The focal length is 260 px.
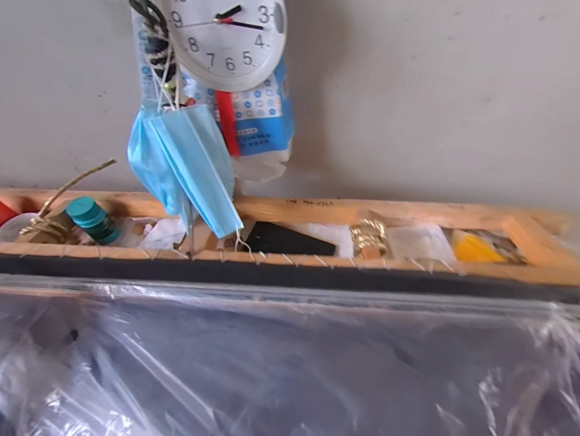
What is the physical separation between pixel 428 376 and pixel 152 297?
41.1 centimetres

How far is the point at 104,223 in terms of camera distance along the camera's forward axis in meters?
0.473

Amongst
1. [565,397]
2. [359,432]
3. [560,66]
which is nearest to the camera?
[359,432]

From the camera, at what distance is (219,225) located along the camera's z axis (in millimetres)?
375

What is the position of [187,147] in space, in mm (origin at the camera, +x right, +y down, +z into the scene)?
(-132, -90, 330)

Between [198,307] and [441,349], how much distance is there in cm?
35.7

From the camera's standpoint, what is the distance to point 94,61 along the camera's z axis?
38.3cm

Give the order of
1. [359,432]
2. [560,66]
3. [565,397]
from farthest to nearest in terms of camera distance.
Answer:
[560,66]
[565,397]
[359,432]

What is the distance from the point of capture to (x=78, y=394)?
0.327 metres

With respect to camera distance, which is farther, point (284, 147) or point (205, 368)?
point (284, 147)

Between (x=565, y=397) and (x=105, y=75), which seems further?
(x=105, y=75)

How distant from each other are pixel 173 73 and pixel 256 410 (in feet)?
1.329

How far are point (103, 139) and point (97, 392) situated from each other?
1.697ft

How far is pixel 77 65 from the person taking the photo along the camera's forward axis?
0.342 m

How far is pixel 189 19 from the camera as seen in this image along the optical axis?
0.309 m

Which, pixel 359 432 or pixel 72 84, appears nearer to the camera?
pixel 359 432

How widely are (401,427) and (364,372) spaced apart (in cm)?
6.3

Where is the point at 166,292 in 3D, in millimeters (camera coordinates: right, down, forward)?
(-203, 121, 422)

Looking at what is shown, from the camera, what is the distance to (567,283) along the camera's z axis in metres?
0.339

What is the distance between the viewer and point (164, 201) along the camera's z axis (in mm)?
399

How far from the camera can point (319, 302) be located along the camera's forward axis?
41.1 centimetres

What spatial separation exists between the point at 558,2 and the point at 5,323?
885 millimetres

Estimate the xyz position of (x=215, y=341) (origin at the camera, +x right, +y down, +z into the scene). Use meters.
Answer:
(-0.108, 0.178, 0.370)
